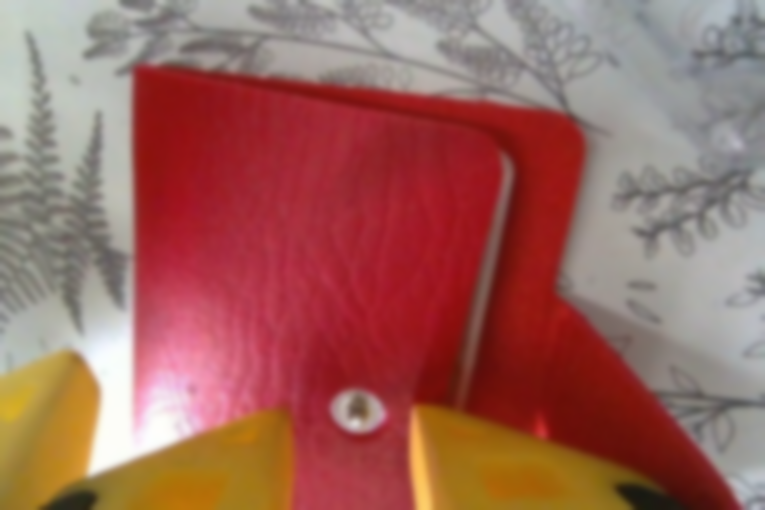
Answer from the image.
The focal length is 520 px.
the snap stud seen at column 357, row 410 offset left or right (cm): 0.1 to the right
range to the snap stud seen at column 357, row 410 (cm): 9.5
